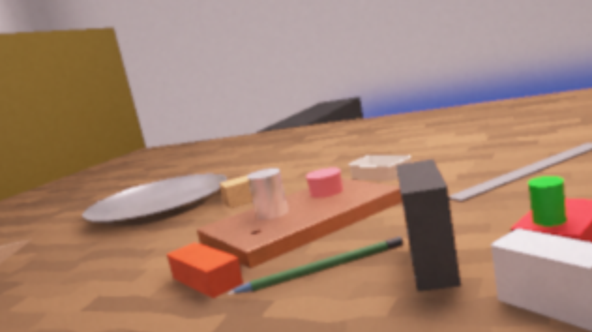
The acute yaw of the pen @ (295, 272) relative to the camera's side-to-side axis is 14 degrees.
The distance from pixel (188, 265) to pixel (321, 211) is 14.9 cm.
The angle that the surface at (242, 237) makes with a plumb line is 89 degrees.
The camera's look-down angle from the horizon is 12 degrees.
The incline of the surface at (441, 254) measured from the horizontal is 90 degrees.
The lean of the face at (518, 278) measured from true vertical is 0 degrees.
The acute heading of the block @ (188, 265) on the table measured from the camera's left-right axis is 52 degrees.
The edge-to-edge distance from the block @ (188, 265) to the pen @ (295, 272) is 1.2 cm.
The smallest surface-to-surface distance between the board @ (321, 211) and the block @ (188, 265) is 2.0 cm.
